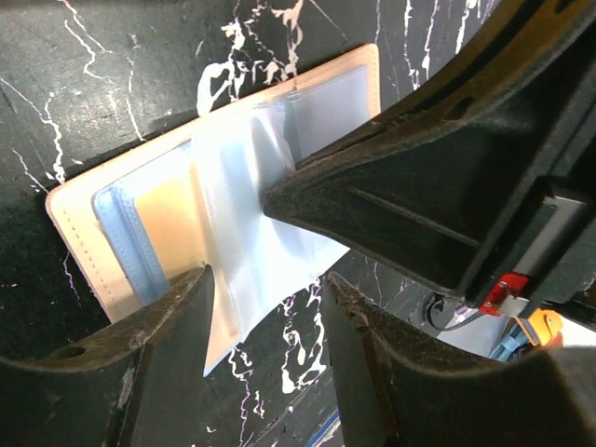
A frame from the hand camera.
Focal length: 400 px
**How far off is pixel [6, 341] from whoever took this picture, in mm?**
115 mm.

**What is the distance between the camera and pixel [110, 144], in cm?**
11.8 cm.

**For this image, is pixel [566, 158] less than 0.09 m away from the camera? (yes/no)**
No.

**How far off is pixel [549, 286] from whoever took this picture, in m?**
0.126 m.

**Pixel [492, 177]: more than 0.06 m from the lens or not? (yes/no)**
Yes.

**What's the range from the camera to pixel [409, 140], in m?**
0.122 m.

